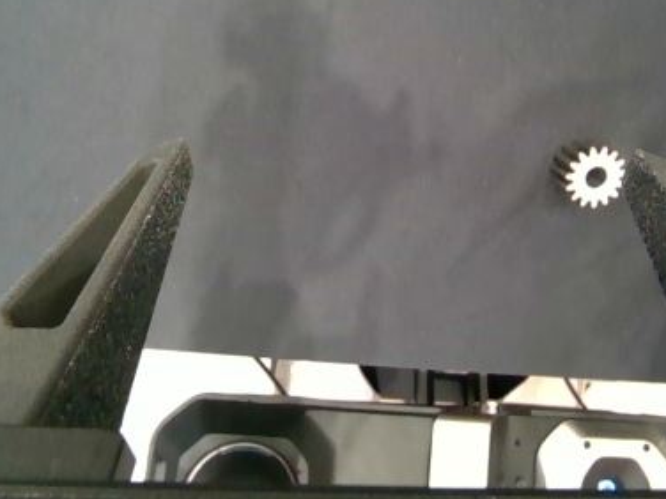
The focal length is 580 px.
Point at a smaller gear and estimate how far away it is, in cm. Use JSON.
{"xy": [587, 167], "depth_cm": 37.5}
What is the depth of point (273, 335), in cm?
41.3
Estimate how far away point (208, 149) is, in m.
0.371
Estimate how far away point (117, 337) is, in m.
0.088
